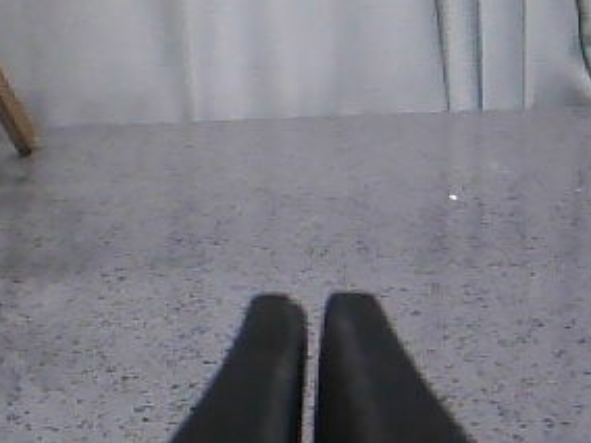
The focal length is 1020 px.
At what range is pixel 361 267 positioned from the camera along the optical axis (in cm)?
49.8

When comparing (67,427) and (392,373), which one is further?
(67,427)

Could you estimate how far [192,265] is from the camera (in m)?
0.51

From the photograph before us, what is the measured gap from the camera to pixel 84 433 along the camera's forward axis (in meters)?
0.37

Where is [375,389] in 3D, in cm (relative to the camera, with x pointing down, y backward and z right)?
(1.5, -9.4, 0.7)

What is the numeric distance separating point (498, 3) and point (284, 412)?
0.69 meters

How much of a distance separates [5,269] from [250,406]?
453 mm

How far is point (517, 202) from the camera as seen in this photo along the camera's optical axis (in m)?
0.57

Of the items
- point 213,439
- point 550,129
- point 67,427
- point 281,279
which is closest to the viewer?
point 213,439

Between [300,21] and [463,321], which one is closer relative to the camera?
[463,321]

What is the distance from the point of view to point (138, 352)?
42.9 cm

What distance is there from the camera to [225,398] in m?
0.09

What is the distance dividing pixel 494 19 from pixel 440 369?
0.41 m

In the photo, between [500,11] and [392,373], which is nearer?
[392,373]

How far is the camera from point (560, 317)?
1.435ft

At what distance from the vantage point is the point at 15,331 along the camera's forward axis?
0.45 m

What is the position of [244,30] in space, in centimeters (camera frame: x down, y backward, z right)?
(-14.6, -77.4, -3.9)

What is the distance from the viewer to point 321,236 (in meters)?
0.54

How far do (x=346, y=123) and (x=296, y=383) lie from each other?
26.01 inches

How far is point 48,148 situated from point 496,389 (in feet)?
1.44

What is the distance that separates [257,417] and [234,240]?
454 millimetres

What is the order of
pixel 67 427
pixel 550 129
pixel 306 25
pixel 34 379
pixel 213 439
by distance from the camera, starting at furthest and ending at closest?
pixel 306 25
pixel 550 129
pixel 34 379
pixel 67 427
pixel 213 439

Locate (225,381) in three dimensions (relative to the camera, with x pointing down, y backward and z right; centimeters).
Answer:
(1.4, -9.5, -0.6)
